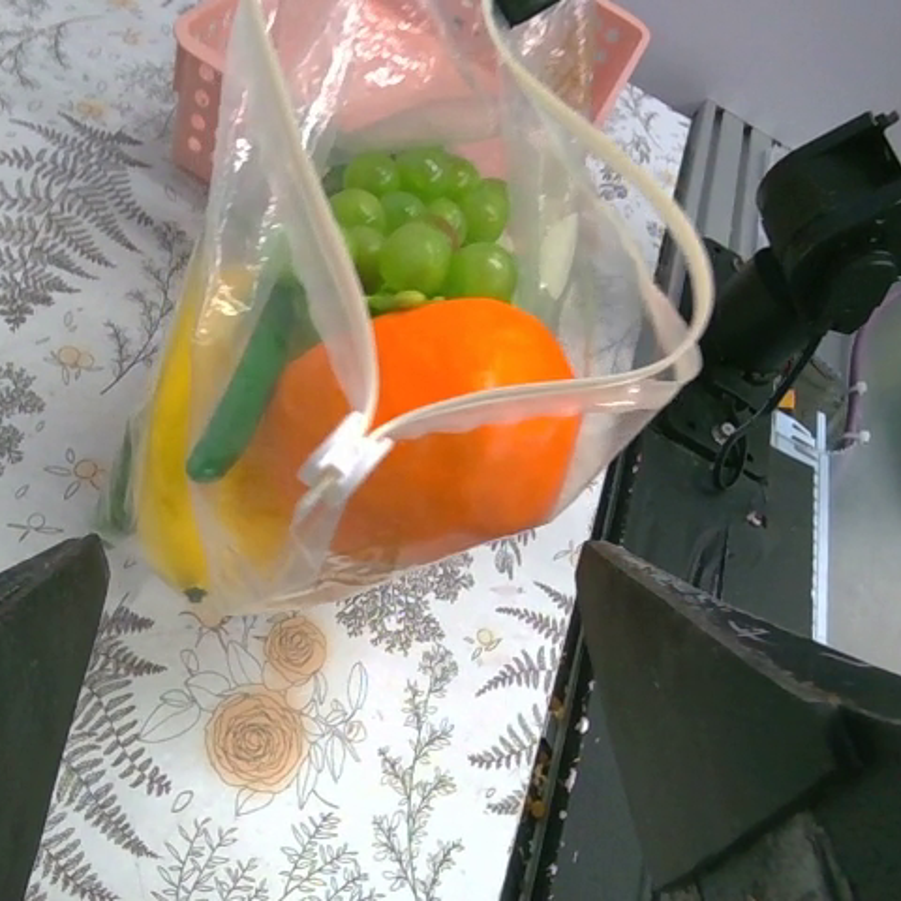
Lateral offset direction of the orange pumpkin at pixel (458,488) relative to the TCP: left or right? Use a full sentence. Relative to the gripper, the orange pumpkin at pixel (458,488) is on the right.
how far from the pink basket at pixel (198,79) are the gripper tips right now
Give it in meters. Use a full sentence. The separation between the fingertips and the pink basket at pixel (198,79) measures 0.352 m.
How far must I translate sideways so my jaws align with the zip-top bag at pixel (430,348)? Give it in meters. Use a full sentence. For the fingers to line up with the zip-top bag at pixel (430,348), the hand should shift 0.020 m right.
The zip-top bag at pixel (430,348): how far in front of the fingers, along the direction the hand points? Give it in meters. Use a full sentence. Moving straight along its axis, the tool tip reaches the level of the zip-top bag at pixel (430,348) after 0.053 m.
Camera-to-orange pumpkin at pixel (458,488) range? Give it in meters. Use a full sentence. The picture puts the orange pumpkin at pixel (458,488) at a depth of 0.181 m.
